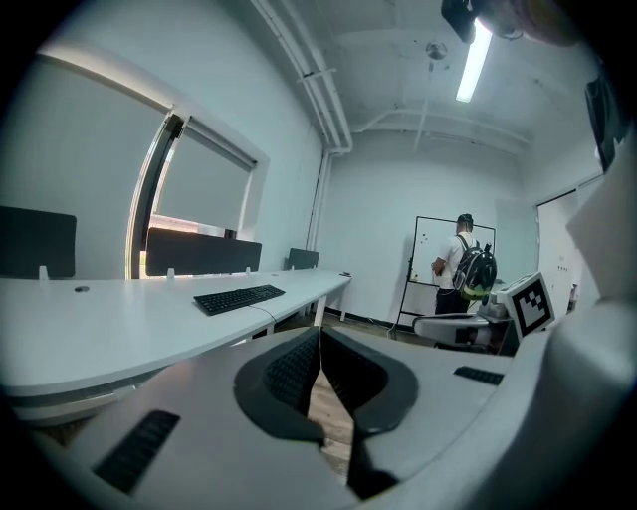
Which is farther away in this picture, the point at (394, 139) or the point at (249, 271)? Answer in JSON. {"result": "point at (394, 139)"}
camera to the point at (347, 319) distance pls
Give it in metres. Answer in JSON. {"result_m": 2.30}
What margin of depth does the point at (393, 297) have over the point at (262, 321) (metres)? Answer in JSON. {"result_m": 1.65}
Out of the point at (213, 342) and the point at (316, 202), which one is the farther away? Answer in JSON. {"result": "point at (316, 202)"}
